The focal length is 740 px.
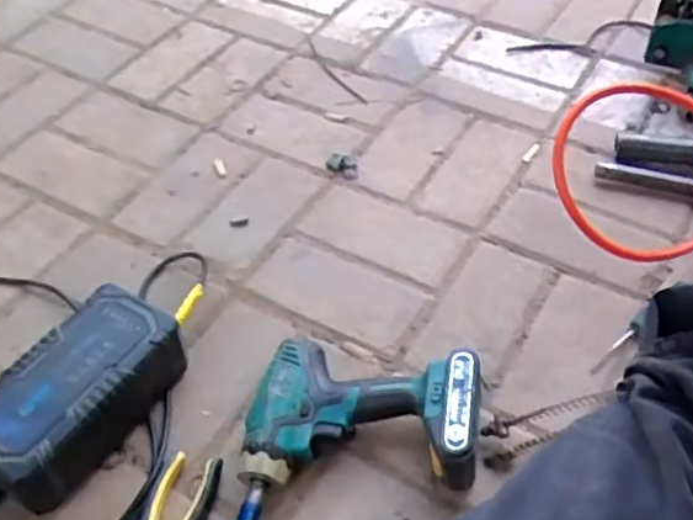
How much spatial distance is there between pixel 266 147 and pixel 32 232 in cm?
29.0

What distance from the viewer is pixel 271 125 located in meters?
0.973

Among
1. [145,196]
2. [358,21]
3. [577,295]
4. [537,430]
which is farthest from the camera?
[358,21]

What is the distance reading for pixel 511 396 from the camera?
70.6 cm

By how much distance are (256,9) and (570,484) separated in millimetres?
1021

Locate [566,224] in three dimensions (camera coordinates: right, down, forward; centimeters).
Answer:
(25.2, -4.0, 82.8)

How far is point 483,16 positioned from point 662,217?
1.453 ft

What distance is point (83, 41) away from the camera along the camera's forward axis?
3.669ft

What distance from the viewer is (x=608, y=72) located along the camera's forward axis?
98.4cm

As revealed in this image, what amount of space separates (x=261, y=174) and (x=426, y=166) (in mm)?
203

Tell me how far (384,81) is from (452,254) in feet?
1.019

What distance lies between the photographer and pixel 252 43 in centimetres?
108.7

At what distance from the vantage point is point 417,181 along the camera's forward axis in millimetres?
899

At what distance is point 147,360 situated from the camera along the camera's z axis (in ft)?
2.230

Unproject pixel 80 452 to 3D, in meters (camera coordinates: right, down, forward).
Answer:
(-0.225, 0.165, 0.645)

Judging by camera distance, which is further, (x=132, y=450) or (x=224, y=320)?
(x=224, y=320)

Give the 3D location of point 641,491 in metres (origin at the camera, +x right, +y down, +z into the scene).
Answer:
(0.106, 0.083, 0.255)

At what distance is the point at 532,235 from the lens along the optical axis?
2.701ft

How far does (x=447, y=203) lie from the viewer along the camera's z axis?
0.872 metres

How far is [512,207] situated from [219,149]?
1.222 feet

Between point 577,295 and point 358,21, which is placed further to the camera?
point 358,21

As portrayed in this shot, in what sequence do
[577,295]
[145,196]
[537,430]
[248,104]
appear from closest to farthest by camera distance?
1. [537,430]
2. [577,295]
3. [145,196]
4. [248,104]

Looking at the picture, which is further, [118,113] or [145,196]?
[118,113]
